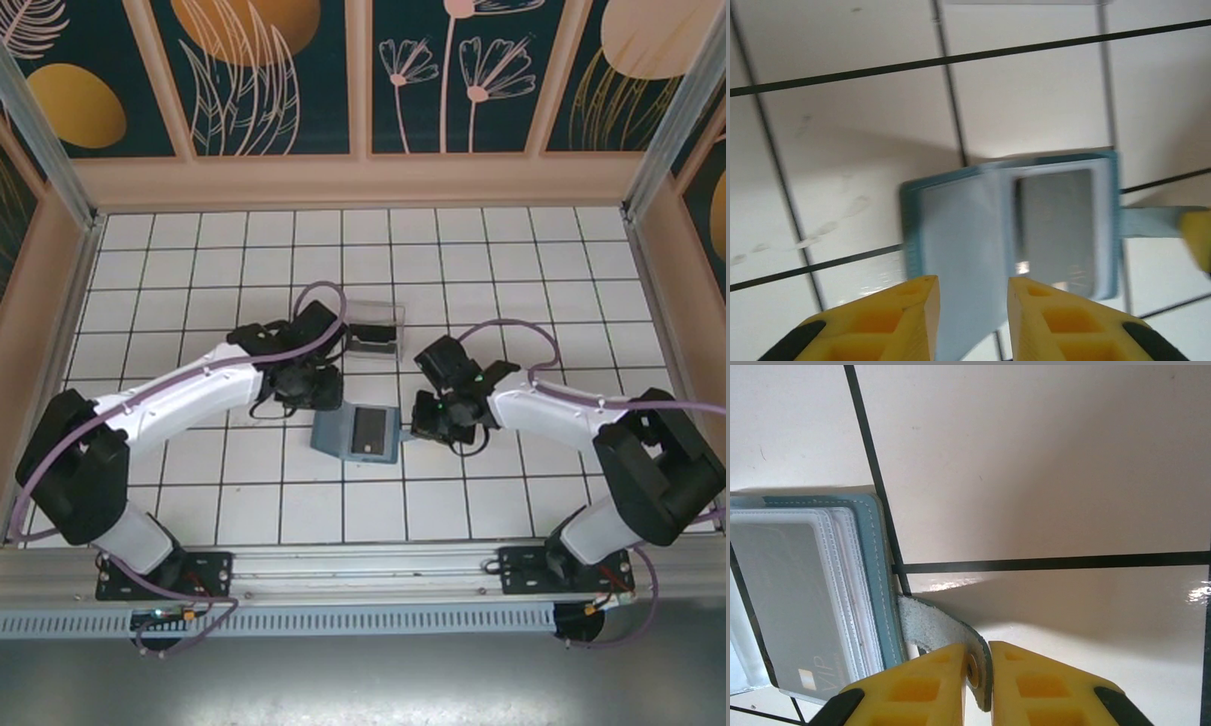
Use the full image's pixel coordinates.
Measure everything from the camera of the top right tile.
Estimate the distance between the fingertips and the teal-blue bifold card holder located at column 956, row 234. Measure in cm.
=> 7.1 cm.
